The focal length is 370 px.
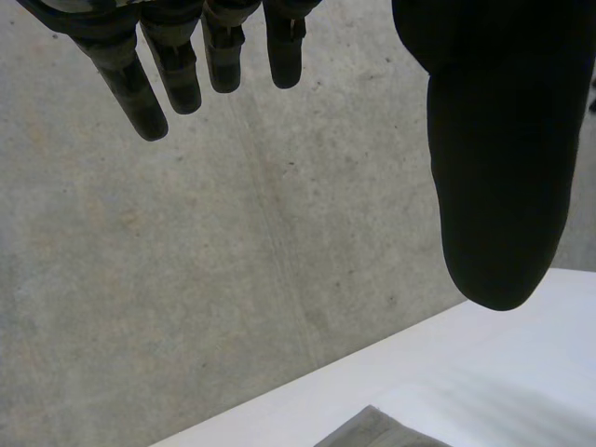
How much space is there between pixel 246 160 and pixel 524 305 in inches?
25.47

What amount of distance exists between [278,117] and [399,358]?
533mm

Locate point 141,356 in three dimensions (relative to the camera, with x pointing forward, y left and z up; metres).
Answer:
(0.663, 0.288, -0.237)

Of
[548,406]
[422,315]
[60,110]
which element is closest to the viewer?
[548,406]

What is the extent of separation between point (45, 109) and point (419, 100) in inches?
29.67

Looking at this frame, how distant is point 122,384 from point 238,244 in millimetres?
326

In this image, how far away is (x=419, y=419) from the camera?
51.0 cm

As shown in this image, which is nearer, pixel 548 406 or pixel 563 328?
pixel 548 406

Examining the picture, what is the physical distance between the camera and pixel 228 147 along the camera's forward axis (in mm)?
714

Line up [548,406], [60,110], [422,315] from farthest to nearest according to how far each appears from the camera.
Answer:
[422,315], [60,110], [548,406]

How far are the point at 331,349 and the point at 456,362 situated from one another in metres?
0.254

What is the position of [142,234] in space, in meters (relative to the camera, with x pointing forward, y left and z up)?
(0.665, 0.286, -0.014)

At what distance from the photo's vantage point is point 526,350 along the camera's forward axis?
1.953 feet

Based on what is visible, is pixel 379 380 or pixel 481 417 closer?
pixel 481 417

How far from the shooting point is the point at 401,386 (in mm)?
604

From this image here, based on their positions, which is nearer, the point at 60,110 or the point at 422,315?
the point at 60,110

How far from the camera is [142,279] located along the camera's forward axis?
26.17 inches

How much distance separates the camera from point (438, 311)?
85.3 centimetres

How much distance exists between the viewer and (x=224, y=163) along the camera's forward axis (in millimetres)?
712

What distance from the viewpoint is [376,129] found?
811 mm

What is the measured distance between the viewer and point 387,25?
820 millimetres

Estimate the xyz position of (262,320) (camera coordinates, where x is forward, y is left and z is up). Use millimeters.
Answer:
(730, 73, -188)

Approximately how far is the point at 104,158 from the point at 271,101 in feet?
1.090
